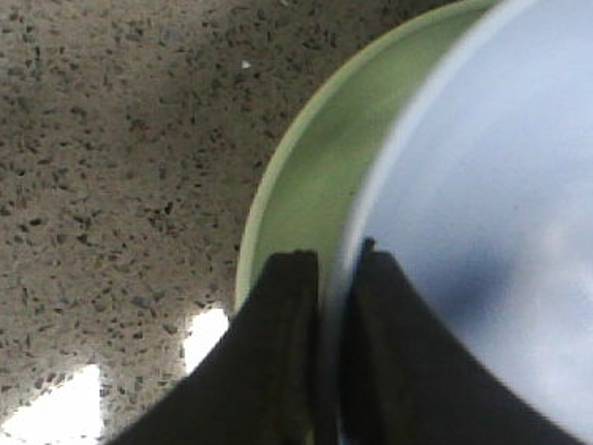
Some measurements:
Q: please estimate depth for the point at <285, 108>
Reply in plain English.
A: The camera's distance to the point at <285, 108> comes out to 21.3 cm.
Q: please estimate depth for the point at <109, 190>
Reply in plain English.
A: The camera's distance to the point at <109, 190> comes out to 20.7 cm.
Q: please estimate depth for the point at <524, 232>
Reply in plain English.
A: The camera's distance to the point at <524, 232> comes out to 15.5 cm.
Q: please estimate depth for the point at <258, 198>
Reply in plain English.
A: The camera's distance to the point at <258, 198> comes out to 16.8 cm.
